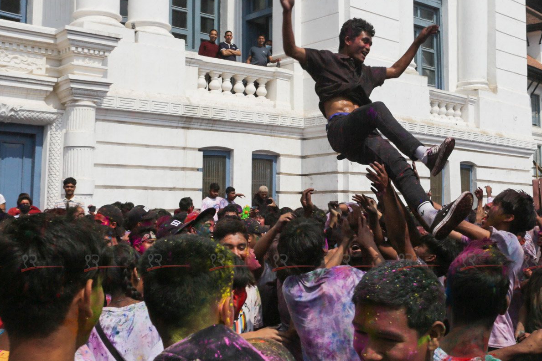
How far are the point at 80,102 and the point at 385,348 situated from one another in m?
10.7

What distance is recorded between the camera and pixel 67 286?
213cm

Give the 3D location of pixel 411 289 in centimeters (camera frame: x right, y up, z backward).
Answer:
(49, -38, -231)

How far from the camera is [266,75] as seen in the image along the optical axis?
587 inches

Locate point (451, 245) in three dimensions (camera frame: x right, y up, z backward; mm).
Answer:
(1305, -472, -4728)

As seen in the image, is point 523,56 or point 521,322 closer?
point 521,322

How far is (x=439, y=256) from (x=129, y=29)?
32.1 ft

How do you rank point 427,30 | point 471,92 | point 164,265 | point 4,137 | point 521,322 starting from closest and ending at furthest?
point 164,265
point 521,322
point 427,30
point 4,137
point 471,92

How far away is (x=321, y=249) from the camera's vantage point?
357 centimetres

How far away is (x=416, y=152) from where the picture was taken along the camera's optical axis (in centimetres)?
539

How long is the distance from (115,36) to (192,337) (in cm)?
1131

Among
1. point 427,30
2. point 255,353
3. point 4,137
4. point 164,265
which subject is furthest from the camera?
point 4,137

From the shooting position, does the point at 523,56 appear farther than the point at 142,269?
Yes

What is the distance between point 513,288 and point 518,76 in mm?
16887

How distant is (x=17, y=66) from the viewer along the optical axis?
38.9 feet

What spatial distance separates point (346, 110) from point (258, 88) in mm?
9052

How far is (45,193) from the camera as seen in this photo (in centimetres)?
1229

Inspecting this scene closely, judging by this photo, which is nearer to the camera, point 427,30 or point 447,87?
point 427,30

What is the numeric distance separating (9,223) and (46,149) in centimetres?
1050

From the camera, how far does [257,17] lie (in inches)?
669

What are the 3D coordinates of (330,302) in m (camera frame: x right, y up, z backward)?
(0.31, -0.62, -3.42)

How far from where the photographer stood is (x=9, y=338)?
2109mm

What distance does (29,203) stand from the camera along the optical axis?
32.7ft
